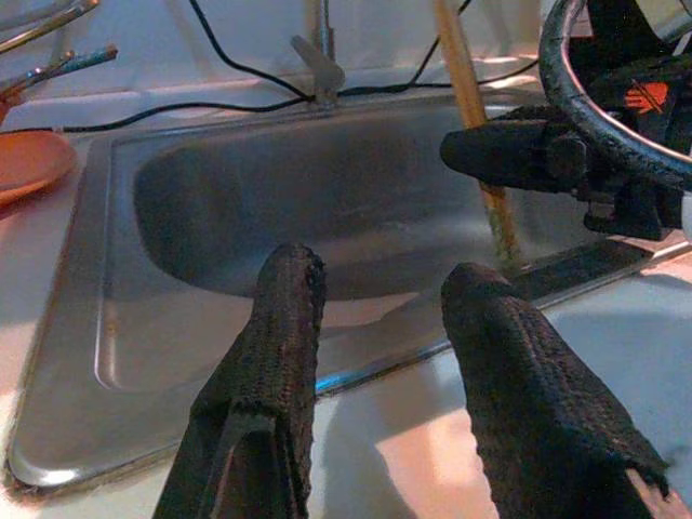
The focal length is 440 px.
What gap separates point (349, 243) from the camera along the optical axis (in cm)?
55.1

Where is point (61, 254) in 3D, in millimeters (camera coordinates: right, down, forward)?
(-147, -5, 221)

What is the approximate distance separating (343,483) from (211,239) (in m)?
0.373

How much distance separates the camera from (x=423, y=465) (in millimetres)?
110

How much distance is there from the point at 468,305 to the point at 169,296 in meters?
0.135

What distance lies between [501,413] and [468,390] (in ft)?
0.051

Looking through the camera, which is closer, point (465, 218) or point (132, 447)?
point (132, 447)

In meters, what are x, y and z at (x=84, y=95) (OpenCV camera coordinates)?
(-0.281, -0.179, 0.457)

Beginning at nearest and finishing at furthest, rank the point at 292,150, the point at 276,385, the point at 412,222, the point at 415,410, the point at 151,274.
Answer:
1. the point at 276,385
2. the point at 415,410
3. the point at 151,274
4. the point at 292,150
5. the point at 412,222

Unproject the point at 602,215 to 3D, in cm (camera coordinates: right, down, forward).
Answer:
(9.8, -1.9, 16.8)

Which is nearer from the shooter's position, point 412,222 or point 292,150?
point 292,150

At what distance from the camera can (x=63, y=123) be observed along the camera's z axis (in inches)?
17.82

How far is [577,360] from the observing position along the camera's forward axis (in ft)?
0.218

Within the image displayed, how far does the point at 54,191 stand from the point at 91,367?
22.5 cm

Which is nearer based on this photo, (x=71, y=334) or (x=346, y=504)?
(x=346, y=504)

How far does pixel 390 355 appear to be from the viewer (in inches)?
5.51

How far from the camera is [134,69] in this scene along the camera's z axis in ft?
1.534

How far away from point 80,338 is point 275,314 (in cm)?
11.8

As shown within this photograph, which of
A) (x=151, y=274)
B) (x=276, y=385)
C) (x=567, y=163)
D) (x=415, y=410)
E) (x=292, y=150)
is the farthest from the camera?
(x=292, y=150)

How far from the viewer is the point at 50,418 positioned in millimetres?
122

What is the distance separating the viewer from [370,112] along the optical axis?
517 mm

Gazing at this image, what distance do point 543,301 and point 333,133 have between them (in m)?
0.375

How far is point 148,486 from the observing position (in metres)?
0.104
